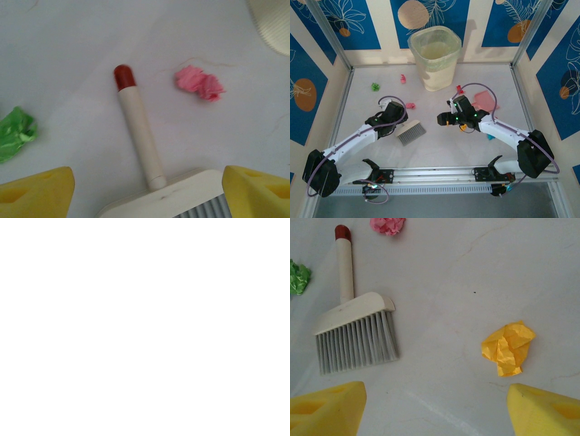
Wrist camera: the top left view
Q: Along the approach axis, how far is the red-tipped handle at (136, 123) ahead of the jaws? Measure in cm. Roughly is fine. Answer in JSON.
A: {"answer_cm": 11}
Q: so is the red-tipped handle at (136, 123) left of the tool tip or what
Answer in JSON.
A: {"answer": true}
